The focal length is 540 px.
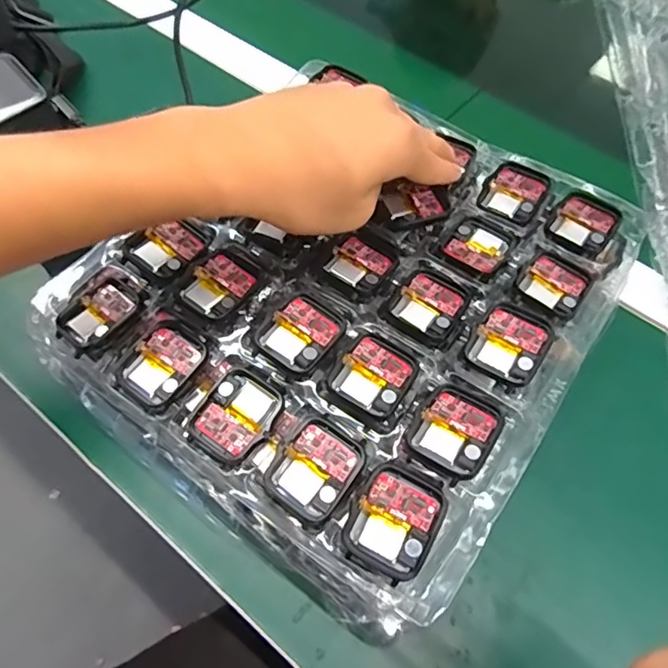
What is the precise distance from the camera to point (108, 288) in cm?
30.8

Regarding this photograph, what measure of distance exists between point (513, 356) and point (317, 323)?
104mm

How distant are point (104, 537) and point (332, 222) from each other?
0.837m

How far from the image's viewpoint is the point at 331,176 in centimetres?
26.2

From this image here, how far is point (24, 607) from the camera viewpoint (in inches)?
34.21

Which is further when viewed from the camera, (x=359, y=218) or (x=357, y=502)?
(x=359, y=218)

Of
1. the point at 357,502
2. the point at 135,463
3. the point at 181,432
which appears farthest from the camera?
the point at 135,463

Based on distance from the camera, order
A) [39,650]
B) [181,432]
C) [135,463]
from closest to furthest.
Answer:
[181,432] → [135,463] → [39,650]

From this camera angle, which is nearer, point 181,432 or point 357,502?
point 357,502

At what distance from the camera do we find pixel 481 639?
26.7cm

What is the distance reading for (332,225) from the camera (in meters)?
0.282

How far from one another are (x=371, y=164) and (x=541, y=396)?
0.145 m

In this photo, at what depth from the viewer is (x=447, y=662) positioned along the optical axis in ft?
0.867

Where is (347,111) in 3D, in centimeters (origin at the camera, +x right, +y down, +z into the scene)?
(0.7, -11.0, 26.8)

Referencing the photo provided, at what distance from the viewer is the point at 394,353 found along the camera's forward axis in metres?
0.281

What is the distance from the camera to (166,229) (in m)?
0.318

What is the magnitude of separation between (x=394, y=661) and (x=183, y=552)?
0.395 feet

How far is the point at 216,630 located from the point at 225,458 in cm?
17.3

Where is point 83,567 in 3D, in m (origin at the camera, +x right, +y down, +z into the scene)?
(-0.414, 0.385, 0.888)

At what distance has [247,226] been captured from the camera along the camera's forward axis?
0.316m

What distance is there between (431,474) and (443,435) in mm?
20

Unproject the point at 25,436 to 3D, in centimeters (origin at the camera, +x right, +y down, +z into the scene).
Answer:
(-57.7, 19.2, 100.8)

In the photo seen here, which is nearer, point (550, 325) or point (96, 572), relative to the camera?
point (550, 325)
